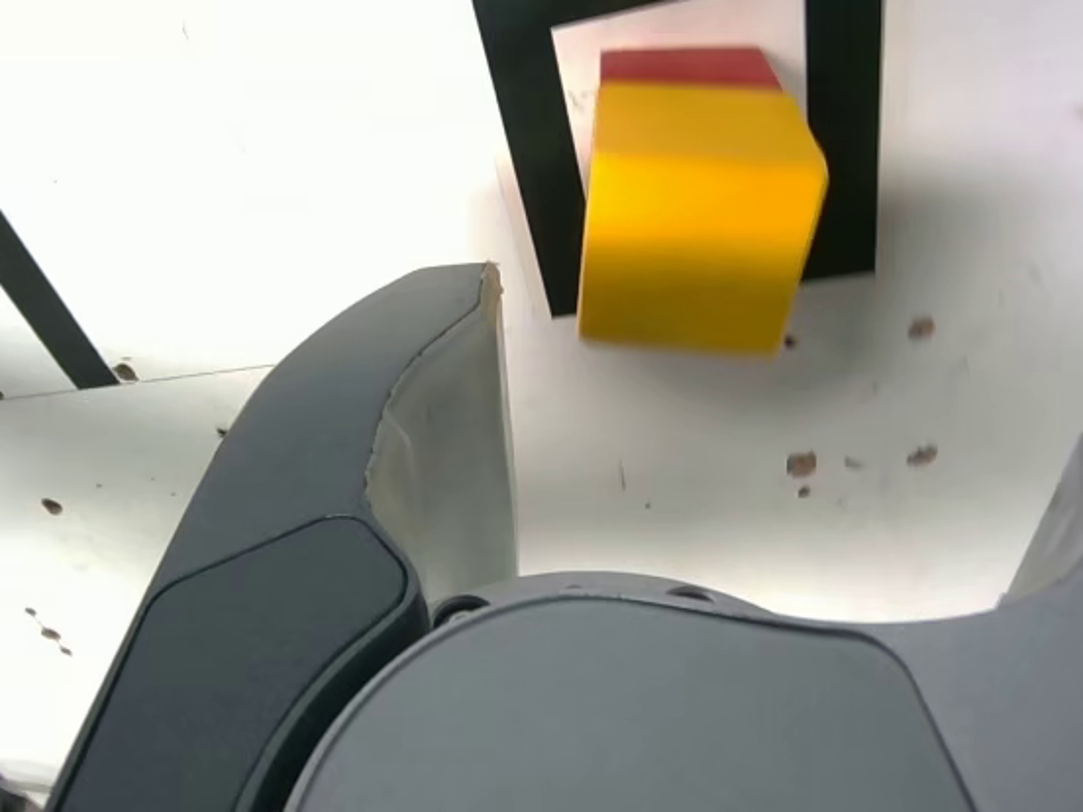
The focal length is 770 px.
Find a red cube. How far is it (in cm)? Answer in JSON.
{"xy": [689, 67], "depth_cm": 18.1}
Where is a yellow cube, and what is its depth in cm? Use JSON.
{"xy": [701, 214], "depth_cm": 13.2}
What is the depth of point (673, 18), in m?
0.191
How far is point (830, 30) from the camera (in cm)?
18.8
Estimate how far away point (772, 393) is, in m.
0.256
